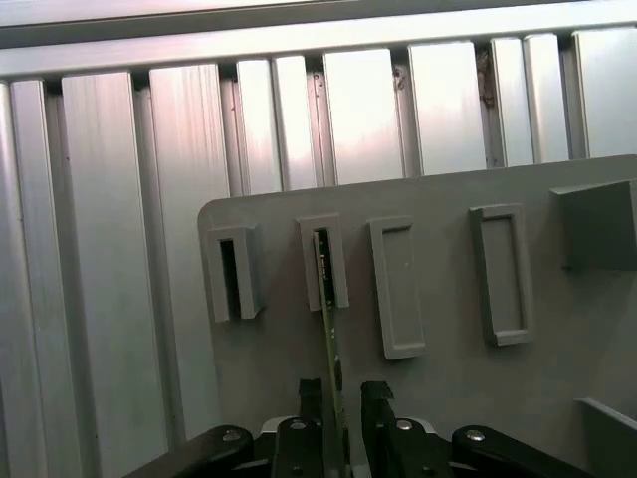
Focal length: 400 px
Guess how far the spot at (44, 166) is from the lens. I need it in mm. A rough figure will do. Answer in JSON.
Answer:
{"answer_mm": 177}
Looking at this photo, what's the depth of the spot at (629, 125) in mm? A rough figure will do. Answer in JSON.
Answer:
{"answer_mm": 184}
How much distance separates the camera from the slotted post at (323, 263) in mm? A rough figure will do. Answer in JSON.
Answer:
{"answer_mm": 155}
What's the range from the camera to the grey holder tray at (448, 399) in mm? A rough figure will do. Answer in JSON.
Answer:
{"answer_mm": 174}
Find the depth of the spot at (229, 285). I need it in mm. A rough figure will do. Answer in JSON.
Answer:
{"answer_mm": 152}
What is the depth value of the spot at (362, 284) in mm? A rough figure will do. Answer in JSON.
Answer:
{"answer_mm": 172}
Estimate, in the real 3D scene, the distance from the spot at (63, 335) to the slotted post at (323, 263). I need it in mm. A rough figure will do. Answer in JSON.
Answer:
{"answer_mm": 124}
Can you tell how far the spot at (63, 335) is from the camera in mm? A rough figure will do. Answer in JSON.
Answer:
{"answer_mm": 177}
